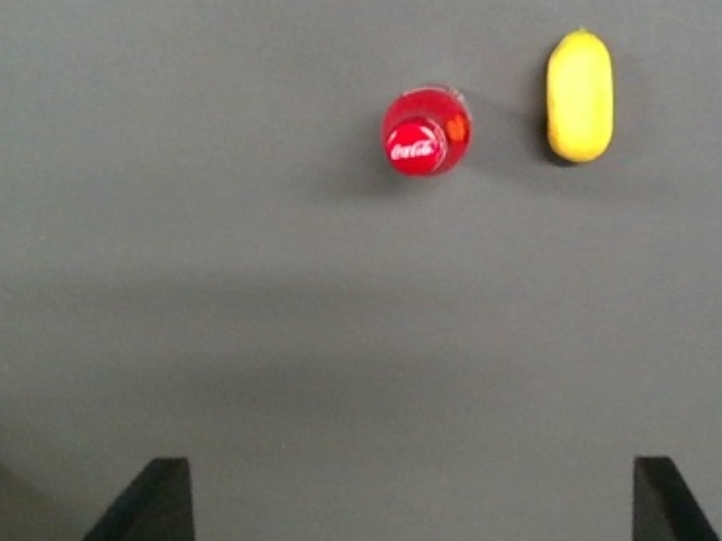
Which way to the lemon near (578,98) from the tool tip, left or right? right
How far is the lemon near (578,98) from me, looking through this camera? (Unit: inches) Round it. Leave out the unit. 19
Estimate the straight-line distance from the gripper tips to the upright coke bottle near (427,133). (Unit: inches) Round it. Leave out the unit. 9
